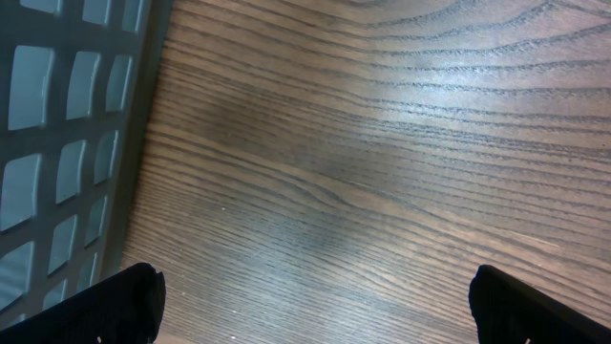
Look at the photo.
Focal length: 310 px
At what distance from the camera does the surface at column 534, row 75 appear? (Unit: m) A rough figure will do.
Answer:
0.16m
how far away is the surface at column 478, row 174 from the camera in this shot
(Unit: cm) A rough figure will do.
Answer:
18cm
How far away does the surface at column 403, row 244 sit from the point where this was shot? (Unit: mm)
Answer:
199mm
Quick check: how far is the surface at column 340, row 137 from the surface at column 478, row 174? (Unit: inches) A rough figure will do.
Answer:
3in
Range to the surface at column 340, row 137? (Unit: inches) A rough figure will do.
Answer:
7in
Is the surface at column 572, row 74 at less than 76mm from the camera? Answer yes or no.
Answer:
No
